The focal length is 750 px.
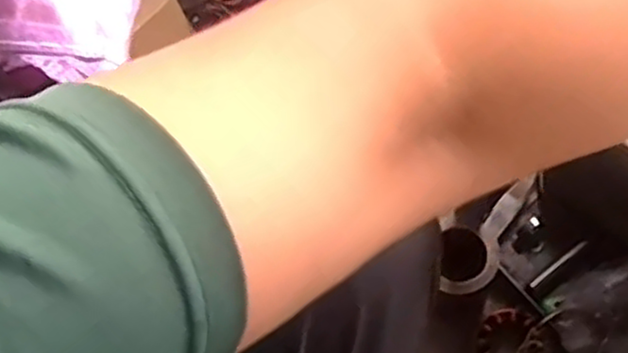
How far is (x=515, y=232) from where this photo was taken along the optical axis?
2.995 feet

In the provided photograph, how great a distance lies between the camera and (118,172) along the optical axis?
20.4 centimetres

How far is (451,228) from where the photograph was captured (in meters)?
0.804

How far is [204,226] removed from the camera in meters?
0.202

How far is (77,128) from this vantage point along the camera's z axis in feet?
0.678

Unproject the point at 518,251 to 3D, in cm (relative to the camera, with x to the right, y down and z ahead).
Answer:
(25.6, 9.4, 90.9)

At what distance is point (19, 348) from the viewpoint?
0.183 metres

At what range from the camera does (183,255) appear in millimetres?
200

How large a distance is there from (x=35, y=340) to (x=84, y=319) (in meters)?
0.012

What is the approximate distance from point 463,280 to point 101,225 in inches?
24.77

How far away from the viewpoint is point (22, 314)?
18.3cm

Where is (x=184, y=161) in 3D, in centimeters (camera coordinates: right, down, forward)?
(-3.4, -0.3, 20.5)

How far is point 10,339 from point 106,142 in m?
0.056

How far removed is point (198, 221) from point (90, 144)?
34mm

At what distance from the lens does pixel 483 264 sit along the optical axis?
2.543ft

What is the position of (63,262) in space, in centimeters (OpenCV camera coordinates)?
(-6.1, 2.2, 19.0)
